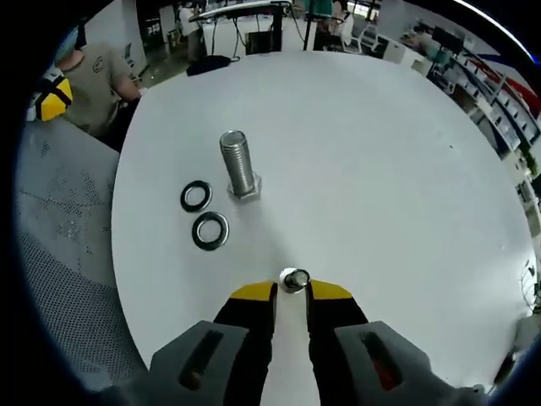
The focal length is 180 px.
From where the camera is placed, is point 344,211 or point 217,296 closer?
point 217,296

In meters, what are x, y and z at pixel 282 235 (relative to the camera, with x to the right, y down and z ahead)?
(-0.002, 0.028, 0.149)

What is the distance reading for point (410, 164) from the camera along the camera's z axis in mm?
199

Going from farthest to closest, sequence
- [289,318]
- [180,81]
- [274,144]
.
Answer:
[180,81]
[274,144]
[289,318]

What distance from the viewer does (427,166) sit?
0.661 ft

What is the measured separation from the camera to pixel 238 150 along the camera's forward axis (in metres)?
0.110

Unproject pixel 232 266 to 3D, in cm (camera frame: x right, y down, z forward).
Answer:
(-4.2, 5.2, 13.5)

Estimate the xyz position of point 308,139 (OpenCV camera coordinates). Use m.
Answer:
(0.028, -0.075, 0.203)

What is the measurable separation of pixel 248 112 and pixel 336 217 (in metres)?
0.184

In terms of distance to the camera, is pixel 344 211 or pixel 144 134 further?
pixel 144 134

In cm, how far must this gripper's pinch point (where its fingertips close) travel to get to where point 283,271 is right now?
1.4

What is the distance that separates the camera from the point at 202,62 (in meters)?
0.295

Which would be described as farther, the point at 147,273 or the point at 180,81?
the point at 180,81

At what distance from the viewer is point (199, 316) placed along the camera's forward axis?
0.370 ft

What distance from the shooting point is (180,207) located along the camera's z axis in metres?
0.156

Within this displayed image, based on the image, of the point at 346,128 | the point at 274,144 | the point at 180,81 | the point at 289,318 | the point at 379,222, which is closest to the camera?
the point at 289,318

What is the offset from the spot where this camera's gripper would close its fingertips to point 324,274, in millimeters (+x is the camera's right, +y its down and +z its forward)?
(21, 3, 7)

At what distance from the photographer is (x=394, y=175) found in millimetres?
187

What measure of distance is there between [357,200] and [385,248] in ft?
0.182

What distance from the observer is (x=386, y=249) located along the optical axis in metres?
0.145

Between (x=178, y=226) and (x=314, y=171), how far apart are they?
0.147 m

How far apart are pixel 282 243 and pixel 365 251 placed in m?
0.075

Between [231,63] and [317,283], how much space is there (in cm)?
49.6

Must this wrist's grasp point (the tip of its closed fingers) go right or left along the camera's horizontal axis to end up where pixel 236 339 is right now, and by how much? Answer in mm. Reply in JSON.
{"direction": "left", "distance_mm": 29}

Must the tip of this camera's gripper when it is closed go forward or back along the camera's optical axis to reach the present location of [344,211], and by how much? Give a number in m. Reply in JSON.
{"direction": "forward", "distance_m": 0.034}

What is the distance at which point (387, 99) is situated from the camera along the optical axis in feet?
0.937

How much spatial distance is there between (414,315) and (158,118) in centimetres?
44.5
